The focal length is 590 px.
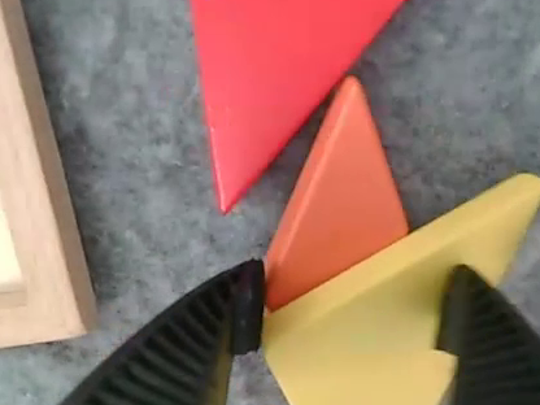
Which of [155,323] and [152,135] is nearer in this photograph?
[155,323]

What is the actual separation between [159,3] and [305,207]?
0.168 ft

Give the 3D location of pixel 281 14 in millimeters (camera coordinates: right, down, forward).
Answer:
(2, -36, 113)

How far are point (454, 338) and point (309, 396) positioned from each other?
0.038 metres

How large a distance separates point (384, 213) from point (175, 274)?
0.050 metres

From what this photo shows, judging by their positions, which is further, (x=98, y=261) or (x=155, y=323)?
(x=98, y=261)

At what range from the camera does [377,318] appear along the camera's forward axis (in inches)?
4.72

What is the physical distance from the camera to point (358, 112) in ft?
0.378

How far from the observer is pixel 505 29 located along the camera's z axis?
117 mm

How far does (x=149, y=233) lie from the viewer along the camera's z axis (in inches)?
5.36

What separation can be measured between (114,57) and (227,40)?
0.086ft

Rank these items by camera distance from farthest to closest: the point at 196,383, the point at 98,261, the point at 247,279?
the point at 98,261
the point at 247,279
the point at 196,383

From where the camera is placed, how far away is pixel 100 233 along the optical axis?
0.137m

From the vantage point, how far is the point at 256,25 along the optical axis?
0.373 ft

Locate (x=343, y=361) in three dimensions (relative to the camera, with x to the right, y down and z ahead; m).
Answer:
(0.015, 0.033, 0.123)

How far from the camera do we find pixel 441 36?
118mm

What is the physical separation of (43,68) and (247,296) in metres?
0.064

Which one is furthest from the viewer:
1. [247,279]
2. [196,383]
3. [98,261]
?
[98,261]

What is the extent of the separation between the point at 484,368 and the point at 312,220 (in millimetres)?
44

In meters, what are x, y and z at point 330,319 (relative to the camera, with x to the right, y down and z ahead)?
(0.012, 0.023, 0.118)

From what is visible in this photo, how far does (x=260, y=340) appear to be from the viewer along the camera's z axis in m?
0.117

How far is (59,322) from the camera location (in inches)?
5.21

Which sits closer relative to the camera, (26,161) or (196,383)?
(196,383)
